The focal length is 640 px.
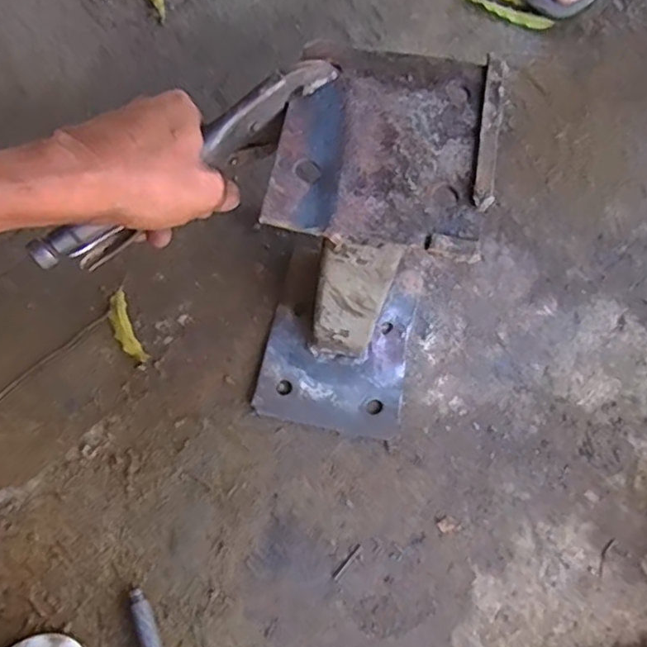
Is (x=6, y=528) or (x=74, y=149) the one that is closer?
(x=74, y=149)

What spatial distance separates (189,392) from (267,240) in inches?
6.48

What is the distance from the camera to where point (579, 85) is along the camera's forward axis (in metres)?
0.699

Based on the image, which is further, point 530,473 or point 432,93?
point 530,473

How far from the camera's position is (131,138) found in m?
0.334

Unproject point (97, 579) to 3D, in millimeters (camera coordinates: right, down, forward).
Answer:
(-182, 206, 511)

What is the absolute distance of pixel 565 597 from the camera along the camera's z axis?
51.4 cm

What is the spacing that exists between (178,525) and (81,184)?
1.057 feet

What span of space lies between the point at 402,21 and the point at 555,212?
0.909 ft

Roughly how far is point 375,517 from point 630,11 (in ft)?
2.067

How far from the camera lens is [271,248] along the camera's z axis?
620 millimetres

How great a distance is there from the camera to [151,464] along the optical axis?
54.4cm

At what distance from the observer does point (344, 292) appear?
0.444 metres

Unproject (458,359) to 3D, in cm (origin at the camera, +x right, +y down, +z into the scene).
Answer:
(12.4, 3.3, 58.5)

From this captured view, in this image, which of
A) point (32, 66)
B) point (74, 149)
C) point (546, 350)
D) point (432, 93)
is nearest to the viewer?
point (74, 149)

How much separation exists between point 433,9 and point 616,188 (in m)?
0.288

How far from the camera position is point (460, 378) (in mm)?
579

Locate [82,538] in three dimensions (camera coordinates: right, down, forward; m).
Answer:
(-0.197, 0.176, 0.521)

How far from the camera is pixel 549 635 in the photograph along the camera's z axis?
19.81 inches

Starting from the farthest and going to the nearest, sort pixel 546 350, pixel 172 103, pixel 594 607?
pixel 546 350, pixel 594 607, pixel 172 103

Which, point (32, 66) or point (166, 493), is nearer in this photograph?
point (166, 493)

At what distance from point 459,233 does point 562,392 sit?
0.892 ft

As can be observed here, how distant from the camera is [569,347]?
1.933ft
